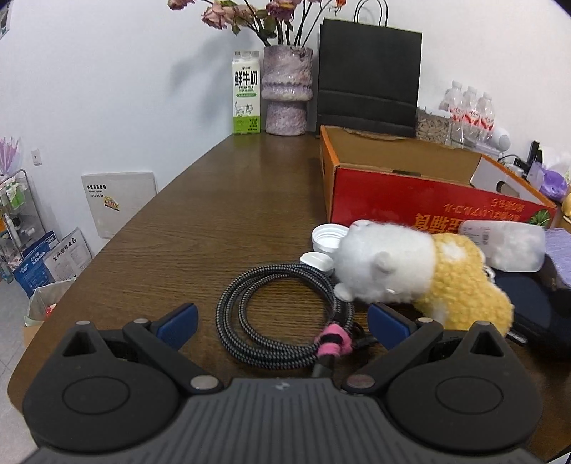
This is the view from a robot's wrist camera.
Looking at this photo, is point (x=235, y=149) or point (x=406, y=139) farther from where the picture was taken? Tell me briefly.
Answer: Between point (x=235, y=149) and point (x=406, y=139), the greater distance from the camera belongs to point (x=235, y=149).
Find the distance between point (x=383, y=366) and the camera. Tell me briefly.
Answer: Point (x=383, y=366) lies at roughly 2.6 in from the camera.
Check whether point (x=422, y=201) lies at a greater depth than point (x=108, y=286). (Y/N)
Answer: Y.
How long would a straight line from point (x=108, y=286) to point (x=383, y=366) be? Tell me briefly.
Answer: Measured in 3D, the distance from point (x=108, y=286) to point (x=383, y=366) is 8.9 in.
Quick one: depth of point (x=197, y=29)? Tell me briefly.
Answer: Seen from the camera, point (x=197, y=29) lies at a depth of 23.3 in.
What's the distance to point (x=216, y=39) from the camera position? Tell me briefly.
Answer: Looking through the camera, point (x=216, y=39) is about 24.0 in away.
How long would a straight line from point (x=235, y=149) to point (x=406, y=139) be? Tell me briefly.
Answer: The distance separating point (x=235, y=149) and point (x=406, y=139) is roughly 13.5 in.
